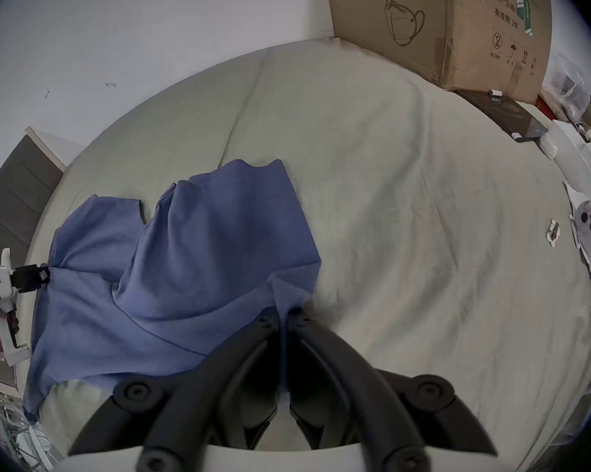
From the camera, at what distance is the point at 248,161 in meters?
0.212

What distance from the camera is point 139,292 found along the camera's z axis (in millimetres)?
136

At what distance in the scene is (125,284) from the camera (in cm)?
15.1

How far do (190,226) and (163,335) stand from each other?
0.096 m

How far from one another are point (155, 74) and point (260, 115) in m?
0.705

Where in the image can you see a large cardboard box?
(440,14)

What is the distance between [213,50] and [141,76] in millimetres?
310

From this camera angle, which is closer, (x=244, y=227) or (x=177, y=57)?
(x=244, y=227)

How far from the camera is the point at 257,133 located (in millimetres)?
237

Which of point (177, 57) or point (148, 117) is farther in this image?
point (177, 57)

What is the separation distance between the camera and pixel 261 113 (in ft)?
0.863

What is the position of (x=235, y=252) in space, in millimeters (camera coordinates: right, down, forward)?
(-47, 14, 156)

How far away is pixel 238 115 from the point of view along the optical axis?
272 mm

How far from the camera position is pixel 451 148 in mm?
179

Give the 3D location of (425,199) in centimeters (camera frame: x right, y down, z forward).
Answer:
(11.4, -3.0, 15.6)

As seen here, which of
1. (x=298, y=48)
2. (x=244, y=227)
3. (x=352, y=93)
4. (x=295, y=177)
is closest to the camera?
(x=244, y=227)

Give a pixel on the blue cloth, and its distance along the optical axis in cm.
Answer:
[189, 265], 14.9 cm

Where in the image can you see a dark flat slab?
(496,113)

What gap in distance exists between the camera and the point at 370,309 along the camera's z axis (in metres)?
0.126

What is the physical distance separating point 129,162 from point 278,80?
0.332 metres
